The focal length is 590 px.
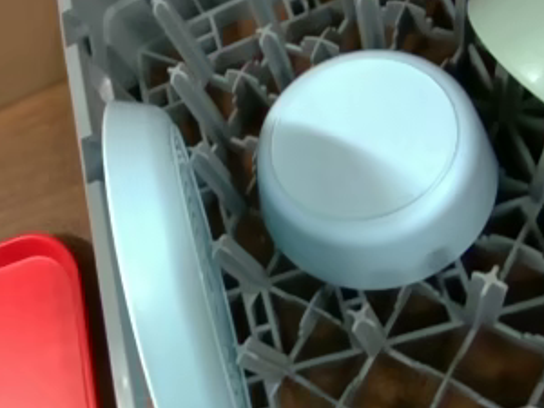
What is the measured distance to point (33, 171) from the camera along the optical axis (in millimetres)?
444

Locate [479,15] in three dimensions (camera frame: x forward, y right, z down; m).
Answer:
(0.271, 0.088, -0.081)

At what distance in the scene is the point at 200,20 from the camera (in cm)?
41.8

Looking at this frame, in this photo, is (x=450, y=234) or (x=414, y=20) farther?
(x=414, y=20)

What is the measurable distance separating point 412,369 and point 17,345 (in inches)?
10.34

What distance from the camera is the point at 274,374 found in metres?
0.321

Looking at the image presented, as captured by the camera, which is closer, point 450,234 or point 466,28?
point 450,234

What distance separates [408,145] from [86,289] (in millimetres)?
240

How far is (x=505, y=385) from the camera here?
1.008ft

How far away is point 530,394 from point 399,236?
11.4 cm

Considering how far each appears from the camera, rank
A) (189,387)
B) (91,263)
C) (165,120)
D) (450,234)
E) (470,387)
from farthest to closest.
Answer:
(91,263) → (470,387) → (450,234) → (165,120) → (189,387)

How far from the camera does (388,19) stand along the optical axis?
14.91 inches

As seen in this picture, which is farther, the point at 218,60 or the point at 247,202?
the point at 218,60

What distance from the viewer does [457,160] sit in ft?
0.855

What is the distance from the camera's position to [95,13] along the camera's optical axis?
0.377 metres

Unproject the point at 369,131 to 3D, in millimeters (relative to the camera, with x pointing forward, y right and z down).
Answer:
(275, 42, -32)

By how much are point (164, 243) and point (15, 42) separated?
317 mm

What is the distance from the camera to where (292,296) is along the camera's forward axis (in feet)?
1.106

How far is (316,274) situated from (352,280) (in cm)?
1.9

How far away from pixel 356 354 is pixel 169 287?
0.174 metres

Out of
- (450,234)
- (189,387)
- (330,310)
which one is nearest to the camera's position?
(189,387)

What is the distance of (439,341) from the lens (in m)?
0.320

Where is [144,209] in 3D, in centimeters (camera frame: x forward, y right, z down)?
(18.1, -4.0, 0.2)
